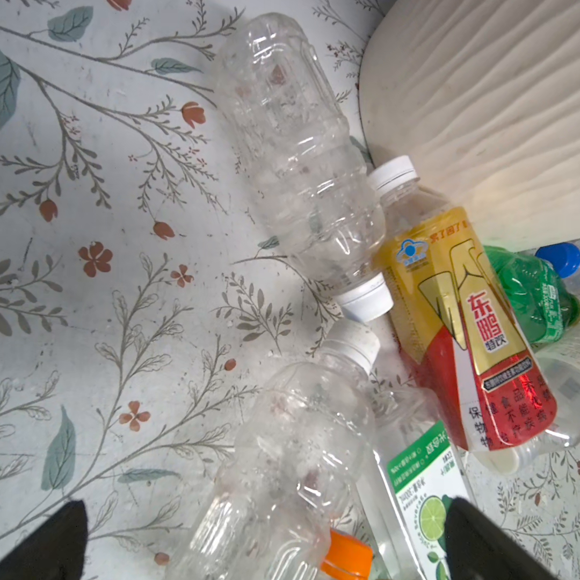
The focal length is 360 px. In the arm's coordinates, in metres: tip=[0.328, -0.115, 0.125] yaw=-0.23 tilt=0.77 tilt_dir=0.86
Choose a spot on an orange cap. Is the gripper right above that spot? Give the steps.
Orange cap: at (347, 561)
Where the gripper would land: (173, 457)
Error right in the picture ≈ 0.083 m
Error up in the picture ≈ -0.047 m
Picture right, in the arm's axes = (cos(yaw), sin(yaw)) = (cos(-0.23), sin(-0.23)) = (0.974, -0.228)
Picture up, in the arm's axes = (-sin(yaw), cos(yaw)) = (0.228, 0.974)
Move = error right × picture right + error up × picture up = 0.083 × (0.974, -0.228) + (-0.047) × (0.228, 0.974) = (0.070, -0.065) m
New position = tip + move = (0.328, -0.115) + (0.070, -0.065) = (0.398, -0.180) m
Distance to move = √(0.070² + (-0.065)²) = 0.096 m
Lined up (within 0.02 m)? 0.096 ≥ 0.02, so no
